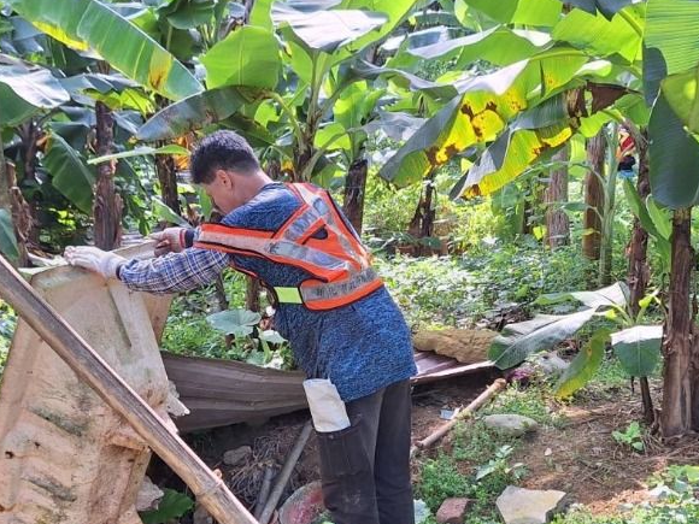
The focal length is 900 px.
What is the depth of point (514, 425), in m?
4.684
